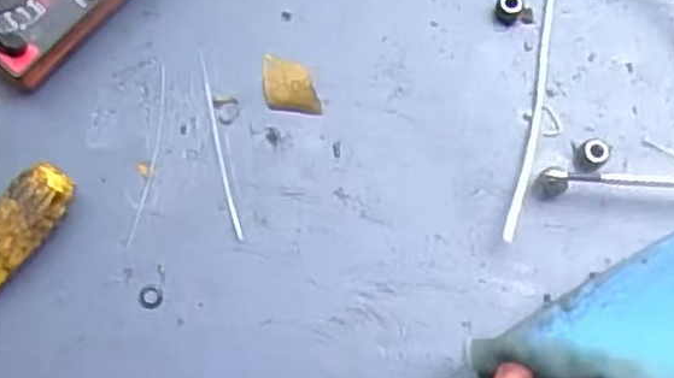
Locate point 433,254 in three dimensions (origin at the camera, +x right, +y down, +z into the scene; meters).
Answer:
(0.052, 0.036, 0.441)

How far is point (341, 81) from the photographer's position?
0.47m

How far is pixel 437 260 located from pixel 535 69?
0.423 feet

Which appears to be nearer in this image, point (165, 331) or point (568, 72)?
point (165, 331)

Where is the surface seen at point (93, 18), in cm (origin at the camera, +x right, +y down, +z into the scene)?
(-13.5, -9.5, 45.0)

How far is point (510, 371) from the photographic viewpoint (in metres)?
0.37

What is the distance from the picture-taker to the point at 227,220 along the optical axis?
0.44 m

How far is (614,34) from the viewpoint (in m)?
0.48

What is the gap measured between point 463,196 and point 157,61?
0.19 metres

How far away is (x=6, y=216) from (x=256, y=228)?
0.416 feet

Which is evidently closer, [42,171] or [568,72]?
[42,171]

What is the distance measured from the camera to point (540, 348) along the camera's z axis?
357 millimetres

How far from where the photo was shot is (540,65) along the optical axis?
47.5cm

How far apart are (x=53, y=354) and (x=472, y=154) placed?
24.6 centimetres

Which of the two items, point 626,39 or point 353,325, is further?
point 626,39

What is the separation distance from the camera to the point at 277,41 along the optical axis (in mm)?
473

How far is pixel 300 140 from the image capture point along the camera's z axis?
456 millimetres

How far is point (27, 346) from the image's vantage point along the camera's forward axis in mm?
413

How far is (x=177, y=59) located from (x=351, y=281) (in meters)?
0.16

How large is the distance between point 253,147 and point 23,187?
122mm

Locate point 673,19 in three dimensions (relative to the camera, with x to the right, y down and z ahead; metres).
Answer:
(0.202, -0.102, 0.491)
